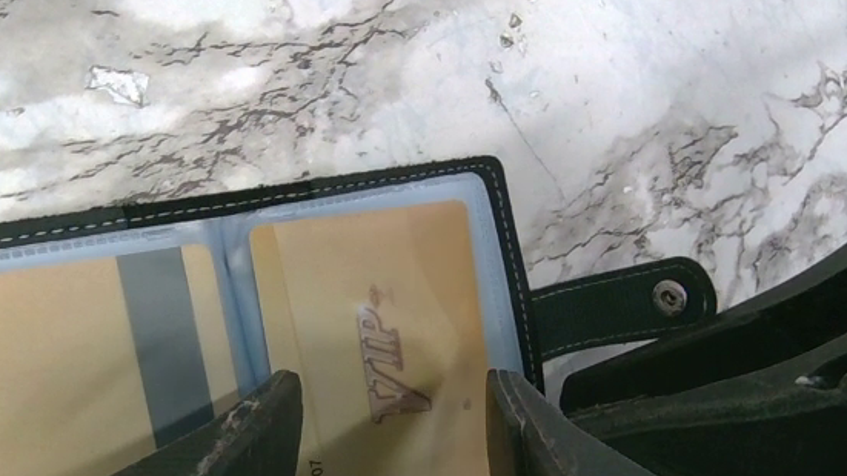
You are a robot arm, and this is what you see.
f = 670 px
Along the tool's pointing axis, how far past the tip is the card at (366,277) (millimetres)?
26
